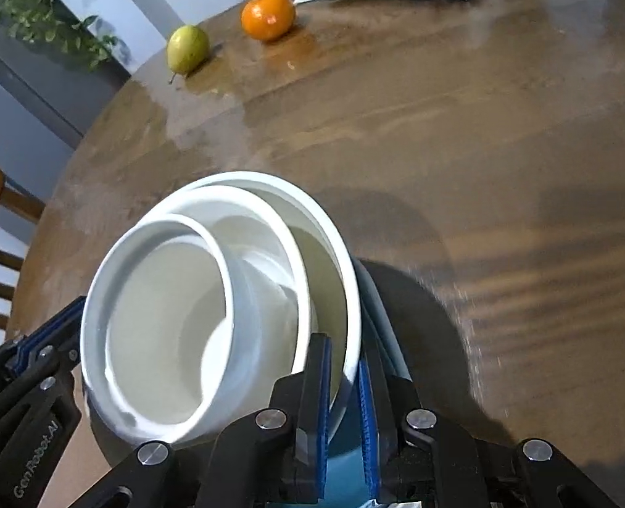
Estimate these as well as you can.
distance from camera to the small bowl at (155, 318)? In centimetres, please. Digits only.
15.8
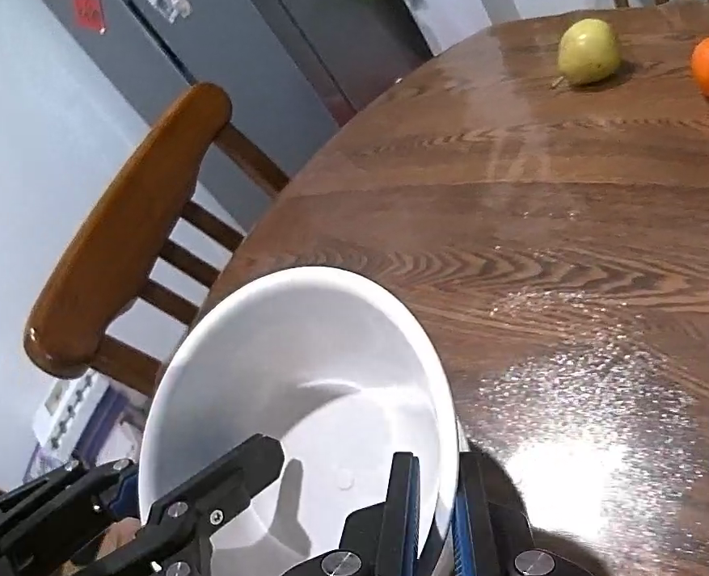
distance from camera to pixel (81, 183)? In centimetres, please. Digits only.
155.1
